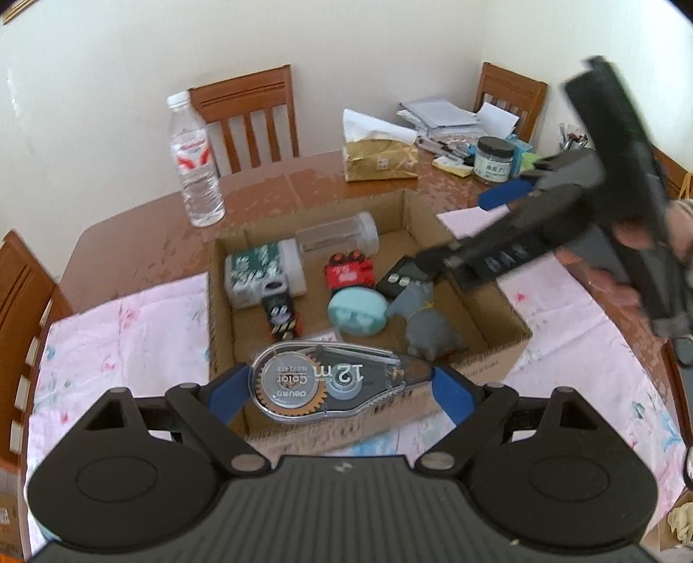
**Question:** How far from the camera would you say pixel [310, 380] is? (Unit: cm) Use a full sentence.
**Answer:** Pixel [310, 380] sits 13.8 cm from the camera.

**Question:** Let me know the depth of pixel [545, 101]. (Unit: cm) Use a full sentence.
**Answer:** Looking through the camera, pixel [545, 101] is about 92.5 cm away.

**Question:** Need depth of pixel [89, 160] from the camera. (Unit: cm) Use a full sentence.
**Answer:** Pixel [89, 160] is at a depth of 89.0 cm.

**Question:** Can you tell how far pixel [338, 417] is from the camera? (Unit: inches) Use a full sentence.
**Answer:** Relative to the camera, pixel [338, 417] sits at a depth of 5.2 in.

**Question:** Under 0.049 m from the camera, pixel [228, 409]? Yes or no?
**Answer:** No

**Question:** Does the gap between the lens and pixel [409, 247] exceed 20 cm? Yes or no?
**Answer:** Yes

